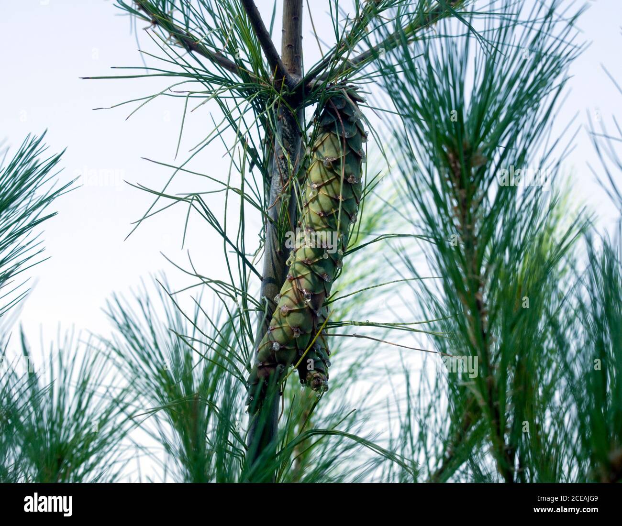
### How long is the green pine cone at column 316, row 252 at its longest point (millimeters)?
Somewhere around 155 millimeters.

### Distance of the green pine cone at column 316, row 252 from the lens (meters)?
Close to 0.421 meters.

